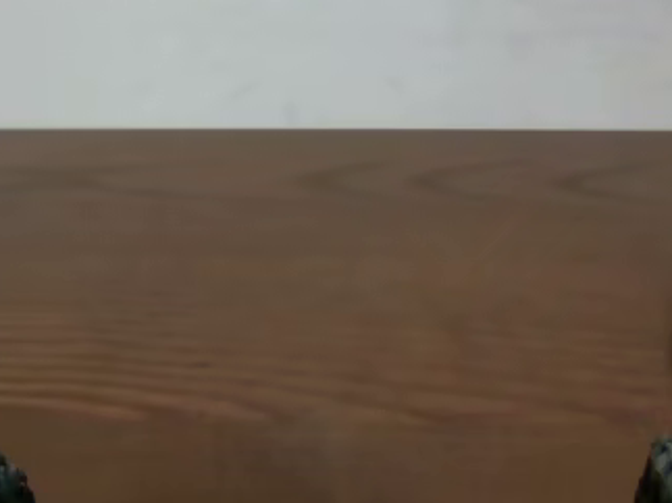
Prompt: how far the surface at (510, 385) from the surface at (394, 28)
Response: Around 346 millimeters

Prompt: What's the z-distance of the surface at (238, 19) from the camera?
Response: Around 567 millimeters

Prompt: Which of these is closer to the viewer: the surface at (556, 294) or the surface at (219, 175)?
Response: The surface at (556, 294)

Prompt: Which sits further from the lens, the surface at (394, 28) or the surface at (84, 244)?
Response: The surface at (394, 28)

Prompt: Depth comparison between the surface at (510, 385) and the surface at (302, 200): which is farther?
Response: The surface at (302, 200)

Prompt: Determine the distance from the surface at (302, 200) to the surface at (219, 175).
Response: Around 78 millimeters

